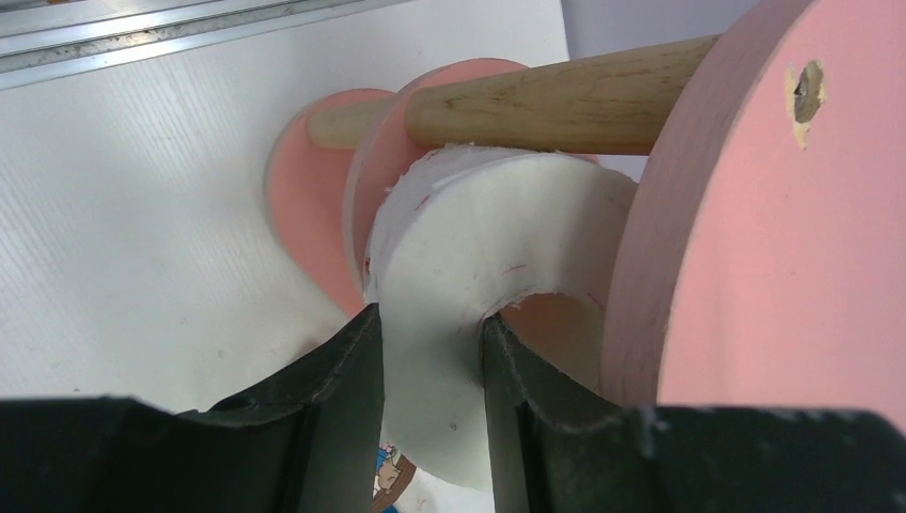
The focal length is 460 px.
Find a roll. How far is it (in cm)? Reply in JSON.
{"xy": [501, 219], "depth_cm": 13.8}
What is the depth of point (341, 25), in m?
0.389
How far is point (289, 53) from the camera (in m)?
0.372
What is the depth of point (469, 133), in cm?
19.0
